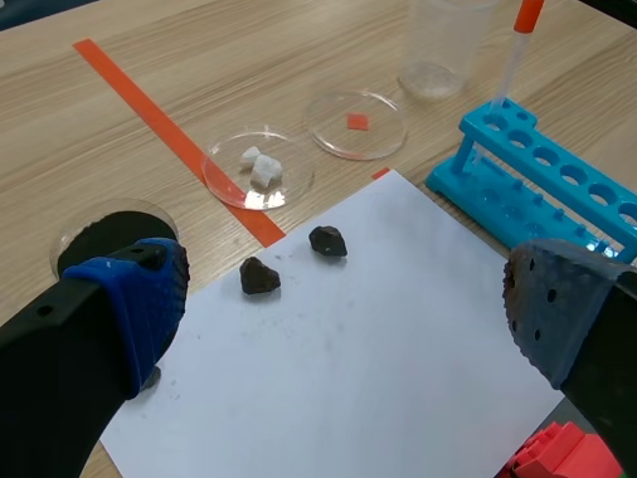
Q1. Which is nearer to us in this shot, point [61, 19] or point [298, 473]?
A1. point [298, 473]

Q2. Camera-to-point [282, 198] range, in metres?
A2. ~0.401 m

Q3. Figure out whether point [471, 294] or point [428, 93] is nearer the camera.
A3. point [471, 294]

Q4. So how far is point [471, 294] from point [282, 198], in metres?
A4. ~0.163 m

